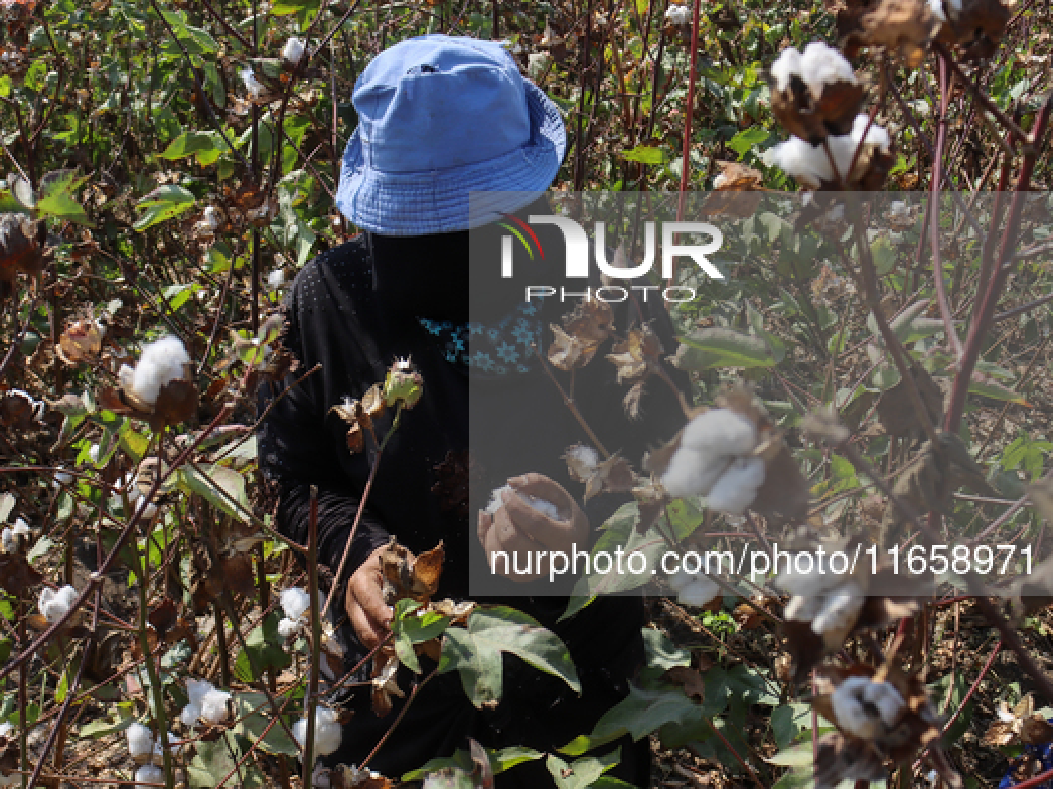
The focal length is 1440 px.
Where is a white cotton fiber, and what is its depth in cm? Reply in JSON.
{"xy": [818, 158], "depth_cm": 109.1}
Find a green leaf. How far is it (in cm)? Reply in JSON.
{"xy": [637, 717], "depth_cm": 168.7}
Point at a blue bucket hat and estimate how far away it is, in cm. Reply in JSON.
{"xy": [445, 139], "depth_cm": 188.2}
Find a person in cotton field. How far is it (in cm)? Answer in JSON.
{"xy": [466, 387], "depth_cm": 203.7}
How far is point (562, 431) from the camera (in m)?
2.055
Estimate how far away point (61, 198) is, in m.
1.255
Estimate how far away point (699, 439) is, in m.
1.053
